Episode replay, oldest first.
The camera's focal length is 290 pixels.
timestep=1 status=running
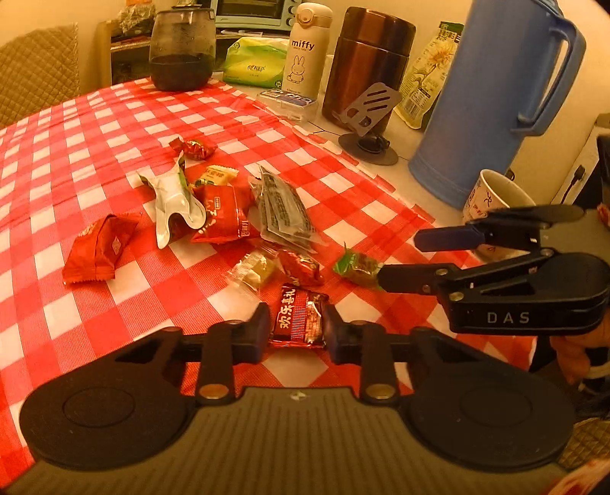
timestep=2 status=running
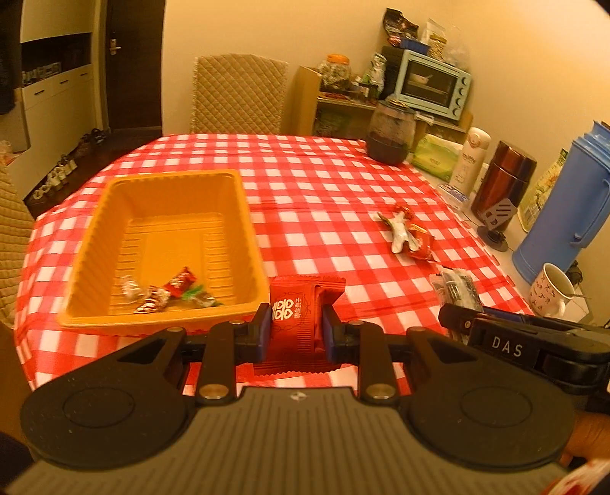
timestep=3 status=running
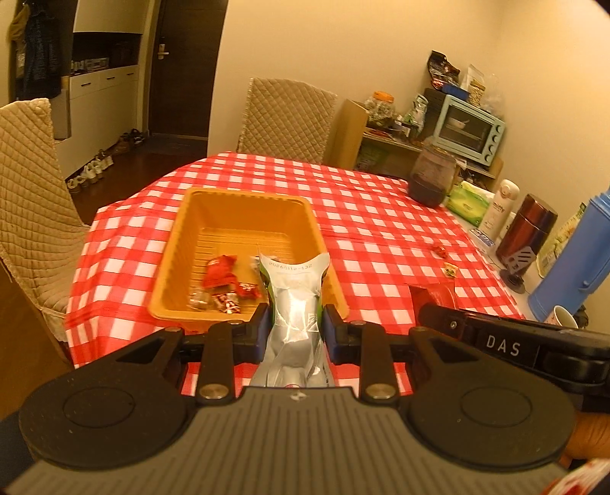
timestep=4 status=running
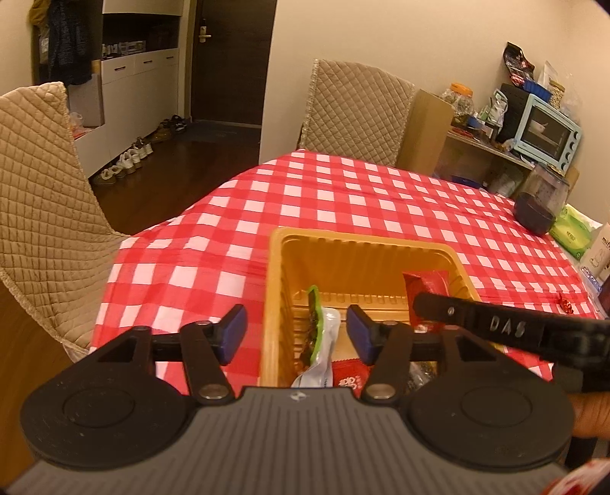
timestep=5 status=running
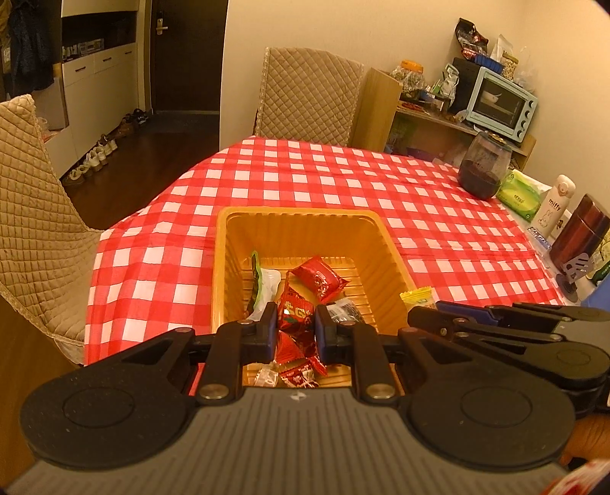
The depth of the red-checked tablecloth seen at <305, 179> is 0.547 meters.
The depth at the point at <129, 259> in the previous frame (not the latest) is 0.315 meters.
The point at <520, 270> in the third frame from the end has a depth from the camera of 0.529 meters.
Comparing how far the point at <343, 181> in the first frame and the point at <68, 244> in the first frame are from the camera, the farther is the point at <343, 181> in the first frame.
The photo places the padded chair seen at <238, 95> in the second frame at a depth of 1.168 meters.
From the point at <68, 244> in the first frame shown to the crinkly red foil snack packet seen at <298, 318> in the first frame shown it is 0.189 meters.
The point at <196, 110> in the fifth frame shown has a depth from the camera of 2.751 meters.
